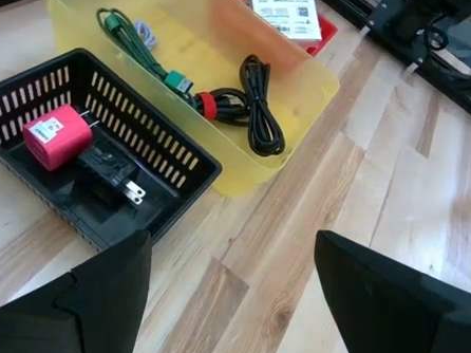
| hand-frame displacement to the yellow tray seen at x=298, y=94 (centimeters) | right by 10 / up by 2 / forward by 32 |
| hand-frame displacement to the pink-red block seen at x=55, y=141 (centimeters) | left by 12 / up by 0 / forward by 15 |
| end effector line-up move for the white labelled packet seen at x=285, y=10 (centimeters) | right by 9 / up by 12 |
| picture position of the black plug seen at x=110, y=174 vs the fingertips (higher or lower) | higher |
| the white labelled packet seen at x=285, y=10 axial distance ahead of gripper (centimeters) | 39 |
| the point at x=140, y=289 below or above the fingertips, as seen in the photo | below |
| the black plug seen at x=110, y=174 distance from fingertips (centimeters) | 17 |
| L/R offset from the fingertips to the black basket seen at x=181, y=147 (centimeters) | left by 3 |
